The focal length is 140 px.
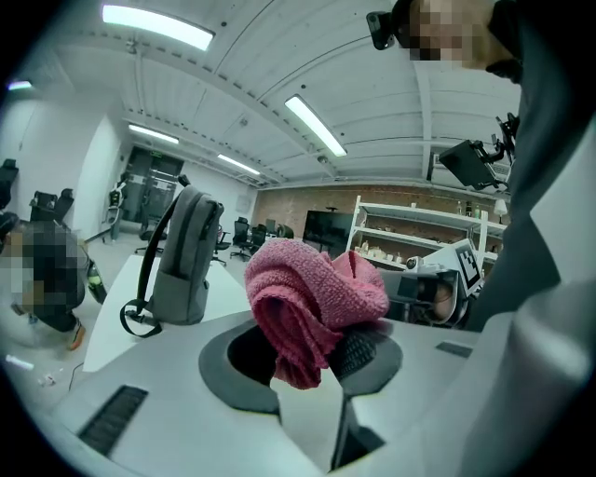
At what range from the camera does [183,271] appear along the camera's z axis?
0.31 metres

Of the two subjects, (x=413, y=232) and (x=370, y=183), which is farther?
(x=370, y=183)

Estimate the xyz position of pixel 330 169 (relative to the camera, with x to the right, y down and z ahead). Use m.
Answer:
(0.752, -1.712, 3.257)

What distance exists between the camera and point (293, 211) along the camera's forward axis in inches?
173.61

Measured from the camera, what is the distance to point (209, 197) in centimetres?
33.4

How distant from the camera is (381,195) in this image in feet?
9.15

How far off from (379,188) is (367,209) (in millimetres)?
771

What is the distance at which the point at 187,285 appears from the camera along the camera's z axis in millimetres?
313

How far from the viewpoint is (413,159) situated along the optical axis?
2.01 m

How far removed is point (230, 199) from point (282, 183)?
1970 mm

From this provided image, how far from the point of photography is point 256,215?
18.433ft

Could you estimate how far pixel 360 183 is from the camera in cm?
303.7

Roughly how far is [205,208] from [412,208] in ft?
8.29

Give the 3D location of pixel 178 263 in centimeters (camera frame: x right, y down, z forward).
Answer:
(-32.1, 6.7, 30.2)

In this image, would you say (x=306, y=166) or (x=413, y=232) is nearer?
(x=413, y=232)

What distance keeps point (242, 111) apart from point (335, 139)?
1696mm

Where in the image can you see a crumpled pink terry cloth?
[315, 291]

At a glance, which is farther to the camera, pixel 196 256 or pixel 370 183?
pixel 370 183
